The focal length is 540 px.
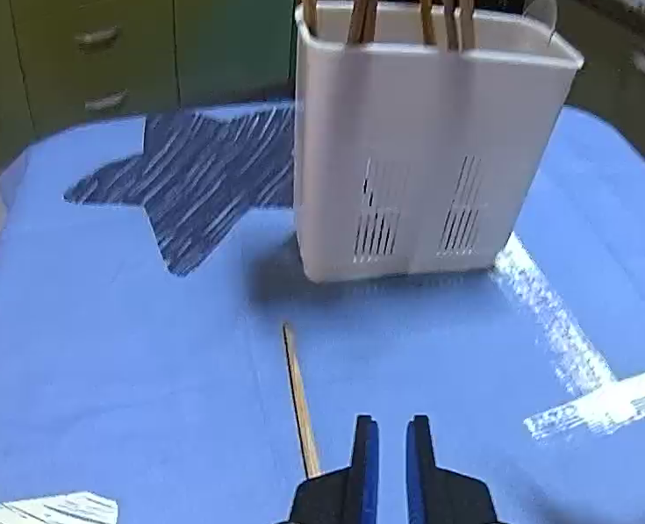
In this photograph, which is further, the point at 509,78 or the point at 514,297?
the point at 514,297

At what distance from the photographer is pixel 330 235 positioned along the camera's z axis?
1.011 feet

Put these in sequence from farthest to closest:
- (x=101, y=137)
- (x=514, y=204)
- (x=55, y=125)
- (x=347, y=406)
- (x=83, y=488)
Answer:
(x=55, y=125) > (x=101, y=137) > (x=514, y=204) > (x=347, y=406) > (x=83, y=488)

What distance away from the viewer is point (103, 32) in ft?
4.50

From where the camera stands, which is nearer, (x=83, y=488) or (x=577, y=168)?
(x=83, y=488)

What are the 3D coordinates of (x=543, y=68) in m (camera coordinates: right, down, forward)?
(0.107, -0.098, 0.241)

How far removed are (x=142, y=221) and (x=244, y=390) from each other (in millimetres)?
159

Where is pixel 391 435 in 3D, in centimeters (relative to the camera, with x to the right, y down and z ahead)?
(3.5, 8.9, 26.7)

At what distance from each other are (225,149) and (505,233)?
237 mm

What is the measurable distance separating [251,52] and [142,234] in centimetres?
149.4

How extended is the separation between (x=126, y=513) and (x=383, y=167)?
0.22m

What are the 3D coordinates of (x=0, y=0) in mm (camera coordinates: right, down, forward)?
(-871, -698, 1124)

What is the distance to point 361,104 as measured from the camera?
0.805ft

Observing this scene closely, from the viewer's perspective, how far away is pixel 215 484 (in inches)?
9.60

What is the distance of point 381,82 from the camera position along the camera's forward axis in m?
0.24

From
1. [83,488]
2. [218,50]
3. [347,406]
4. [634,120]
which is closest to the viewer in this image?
[83,488]

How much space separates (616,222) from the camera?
1.337ft

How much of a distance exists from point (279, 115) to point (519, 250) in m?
0.24

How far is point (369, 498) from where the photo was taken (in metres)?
0.09

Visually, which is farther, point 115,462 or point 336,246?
point 336,246

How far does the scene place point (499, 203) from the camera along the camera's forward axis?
310 millimetres

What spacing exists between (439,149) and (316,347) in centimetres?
12.9

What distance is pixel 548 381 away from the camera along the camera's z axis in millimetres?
294
